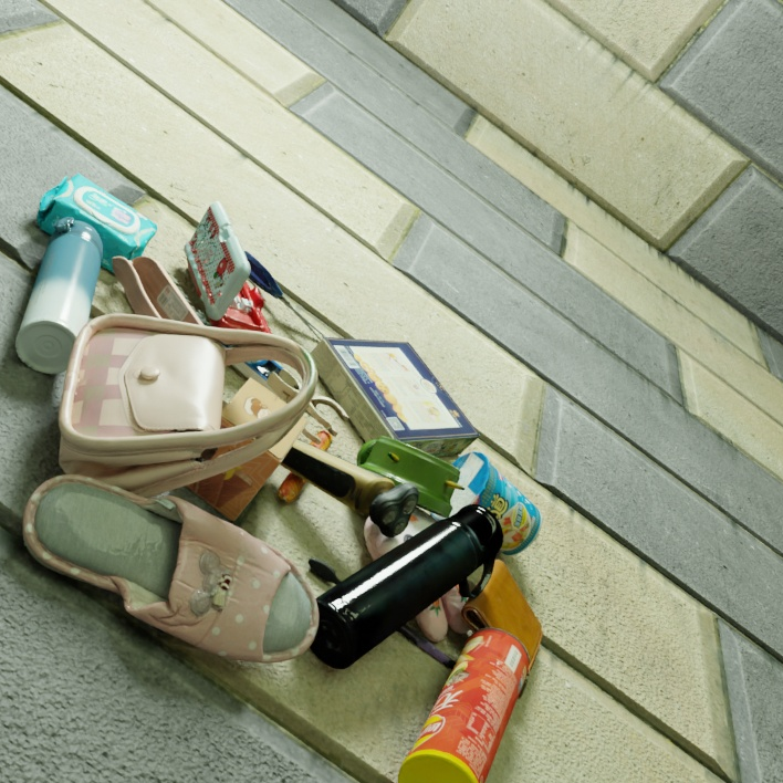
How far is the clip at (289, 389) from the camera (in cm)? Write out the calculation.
Edge pixels: (270, 374), (329, 448)
True span across the line of sight ~ 10.8 cm
Apparent span = sqrt((329 - 270)**2 + (448 - 374)**2) = 95 px
Focal length ~ 1010 px
Depth = focal length * true span / apparent span = 1010 * 10.8 / 95 = 114.8 cm
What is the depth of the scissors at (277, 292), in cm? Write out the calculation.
Edge pixels: (246, 259), (325, 338)
True span across the line of sight ~ 14.8 cm
Apparent span = sqrt((325 - 246)**2 + (338 - 259)**2) = 112 px
Depth = focal length * true span / apparent span = 1010 * 14.8 / 112 = 133.5 cm
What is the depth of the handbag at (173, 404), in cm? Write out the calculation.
Edge pixels: (58, 406), (308, 404)
True span across the line of sight ~ 23.1 cm
Apparent span = sqrt((308 - 58)**2 + (406 - 404)**2) = 250 px
Depth = focal length * true span / apparent span = 1010 * 23.1 / 250 = 93.3 cm
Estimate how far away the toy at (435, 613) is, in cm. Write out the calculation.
Edge pixels: (372, 522), (429, 640)
True span across the line of sight ~ 14.1 cm
Apparent span = sqrt((429 - 372)**2 + (640 - 522)**2) = 131 px
Depth = focal length * true span / apparent span = 1010 * 14.1 / 131 = 108.7 cm
